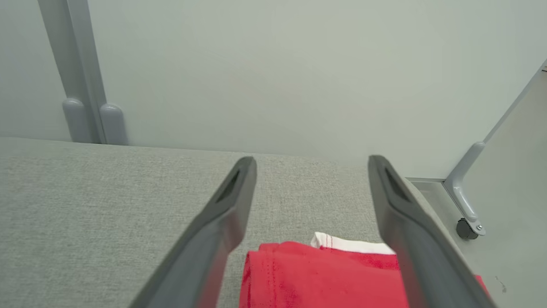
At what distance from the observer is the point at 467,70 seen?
2.038 feet

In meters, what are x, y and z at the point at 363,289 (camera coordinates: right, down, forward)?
(0.064, 0.096, 0.198)

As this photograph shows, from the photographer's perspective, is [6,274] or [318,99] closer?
[6,274]

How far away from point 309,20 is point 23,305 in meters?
0.52

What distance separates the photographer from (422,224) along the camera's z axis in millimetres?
73

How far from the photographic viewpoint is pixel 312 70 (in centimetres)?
57.8

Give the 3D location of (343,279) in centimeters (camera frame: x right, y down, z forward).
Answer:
(5.0, 8.9, 20.0)

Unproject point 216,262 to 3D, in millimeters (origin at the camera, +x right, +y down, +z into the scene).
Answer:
(-15, 29, 79)

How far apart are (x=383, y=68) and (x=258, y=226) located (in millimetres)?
479

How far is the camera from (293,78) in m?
0.58

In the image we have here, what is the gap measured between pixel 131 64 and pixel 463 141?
0.87m

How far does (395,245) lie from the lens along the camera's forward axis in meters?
0.08

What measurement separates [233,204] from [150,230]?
0.20 meters

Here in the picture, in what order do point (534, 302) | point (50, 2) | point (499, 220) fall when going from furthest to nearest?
point (499, 220) → point (534, 302) → point (50, 2)

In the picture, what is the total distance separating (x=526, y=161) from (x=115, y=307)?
1.71 meters

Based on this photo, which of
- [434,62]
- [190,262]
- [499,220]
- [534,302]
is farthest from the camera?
[499,220]

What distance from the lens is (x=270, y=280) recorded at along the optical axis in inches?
7.27

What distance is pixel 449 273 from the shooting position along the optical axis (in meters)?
0.06

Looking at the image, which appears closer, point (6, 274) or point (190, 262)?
point (190, 262)

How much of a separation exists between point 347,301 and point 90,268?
193 millimetres

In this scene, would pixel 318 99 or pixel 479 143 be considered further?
pixel 479 143

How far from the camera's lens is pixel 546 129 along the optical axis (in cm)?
149.5

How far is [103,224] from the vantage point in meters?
0.26
